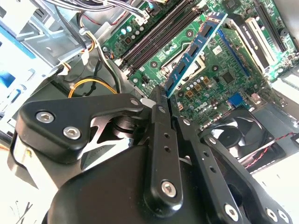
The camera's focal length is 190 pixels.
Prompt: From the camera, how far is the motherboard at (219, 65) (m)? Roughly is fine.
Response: About 0.32 m

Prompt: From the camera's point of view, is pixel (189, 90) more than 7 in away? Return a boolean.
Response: True

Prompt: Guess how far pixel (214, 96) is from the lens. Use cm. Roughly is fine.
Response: About 35 cm

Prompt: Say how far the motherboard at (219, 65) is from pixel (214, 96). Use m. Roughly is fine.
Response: About 0.06 m

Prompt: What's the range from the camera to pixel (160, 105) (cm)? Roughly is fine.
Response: About 13 cm

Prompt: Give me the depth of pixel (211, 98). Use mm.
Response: About 348 mm

